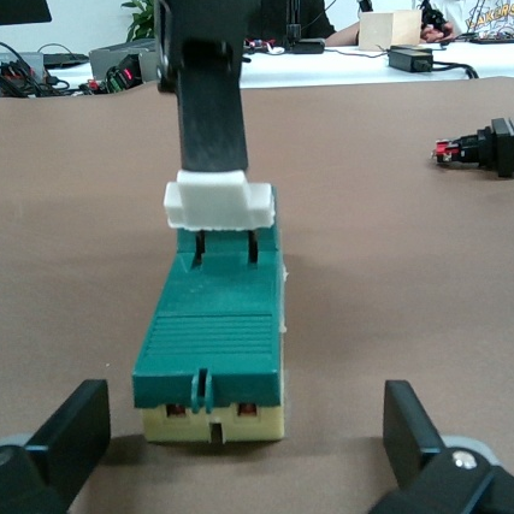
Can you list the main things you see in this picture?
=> Knife switch, gripper jaws, small black-and-red part, cables, wooden block, plant
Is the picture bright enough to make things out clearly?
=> Yes, it's evenly lit
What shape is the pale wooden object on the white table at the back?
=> Boxy, like a rectangular block
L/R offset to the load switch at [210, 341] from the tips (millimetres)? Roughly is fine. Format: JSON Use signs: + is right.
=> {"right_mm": -10}
